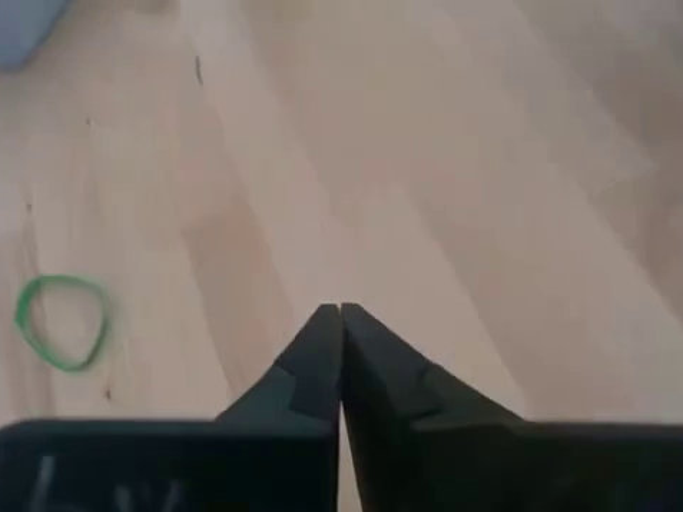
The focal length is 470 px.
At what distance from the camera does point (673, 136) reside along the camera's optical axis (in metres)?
0.305

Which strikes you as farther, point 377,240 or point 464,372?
point 377,240

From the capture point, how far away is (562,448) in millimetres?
36

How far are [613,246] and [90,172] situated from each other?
33.0 cm

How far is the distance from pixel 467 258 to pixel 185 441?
0.255 m

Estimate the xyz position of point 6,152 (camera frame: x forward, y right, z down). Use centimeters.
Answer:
(31.3, -24.3, -7.5)

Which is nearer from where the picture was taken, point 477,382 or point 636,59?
point 477,382

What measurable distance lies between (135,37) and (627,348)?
1.299 ft

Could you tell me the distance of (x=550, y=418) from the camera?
0.239m

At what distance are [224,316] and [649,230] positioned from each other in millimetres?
246

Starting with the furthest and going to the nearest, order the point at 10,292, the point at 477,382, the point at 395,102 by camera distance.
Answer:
the point at 395,102
the point at 10,292
the point at 477,382

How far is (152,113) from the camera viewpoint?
32.3 cm

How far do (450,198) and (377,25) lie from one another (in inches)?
6.16

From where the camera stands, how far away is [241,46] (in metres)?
0.348

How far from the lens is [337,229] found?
0.283m

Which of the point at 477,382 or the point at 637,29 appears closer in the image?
the point at 477,382

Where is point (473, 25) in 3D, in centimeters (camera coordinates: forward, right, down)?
(34.9, 9.5, -16.9)

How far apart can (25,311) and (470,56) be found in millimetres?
339

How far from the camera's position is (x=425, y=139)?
309 mm

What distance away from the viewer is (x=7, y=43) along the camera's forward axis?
32.7cm

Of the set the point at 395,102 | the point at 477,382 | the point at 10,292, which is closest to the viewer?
the point at 477,382

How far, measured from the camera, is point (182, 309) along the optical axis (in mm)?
263

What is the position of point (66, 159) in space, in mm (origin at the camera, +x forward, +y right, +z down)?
(309, -194, -68)
